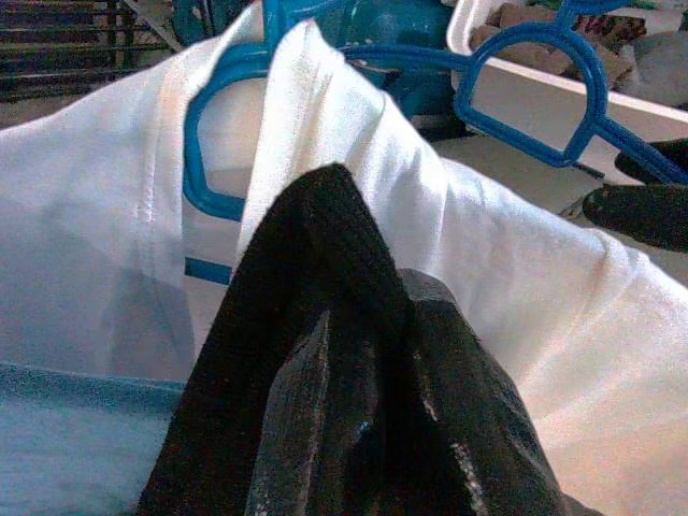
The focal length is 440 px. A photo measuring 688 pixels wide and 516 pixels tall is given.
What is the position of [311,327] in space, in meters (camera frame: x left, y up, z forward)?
(0.006, -0.012, 0.072)

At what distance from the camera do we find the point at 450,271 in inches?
5.53

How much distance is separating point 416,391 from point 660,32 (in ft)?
2.363

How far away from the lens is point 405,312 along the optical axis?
72mm

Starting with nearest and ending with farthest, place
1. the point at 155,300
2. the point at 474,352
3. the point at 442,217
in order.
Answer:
1. the point at 474,352
2. the point at 442,217
3. the point at 155,300

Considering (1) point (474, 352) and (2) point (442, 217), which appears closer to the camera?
(1) point (474, 352)

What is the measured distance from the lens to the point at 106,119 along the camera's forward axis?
131 mm

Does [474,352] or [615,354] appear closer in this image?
[474,352]

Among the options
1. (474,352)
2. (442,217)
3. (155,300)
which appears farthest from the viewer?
(155,300)

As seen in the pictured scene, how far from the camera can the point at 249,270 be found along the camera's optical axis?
8.7 centimetres

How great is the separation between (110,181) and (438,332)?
0.416ft

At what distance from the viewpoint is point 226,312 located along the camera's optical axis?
0.310ft

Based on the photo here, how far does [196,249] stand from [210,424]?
0.090 meters

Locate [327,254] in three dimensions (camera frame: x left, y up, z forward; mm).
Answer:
(4, 0, 71)

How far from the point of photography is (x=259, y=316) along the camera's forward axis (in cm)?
8.9

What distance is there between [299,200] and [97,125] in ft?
0.311

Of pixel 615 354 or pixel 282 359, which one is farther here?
pixel 615 354

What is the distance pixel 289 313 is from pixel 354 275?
22 mm

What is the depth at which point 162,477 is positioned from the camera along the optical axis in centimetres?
9.1

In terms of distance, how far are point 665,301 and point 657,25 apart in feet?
2.022

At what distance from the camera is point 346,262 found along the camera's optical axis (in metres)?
0.070

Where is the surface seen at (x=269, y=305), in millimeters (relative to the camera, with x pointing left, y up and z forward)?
(16, -10, 88)

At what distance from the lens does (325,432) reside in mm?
57
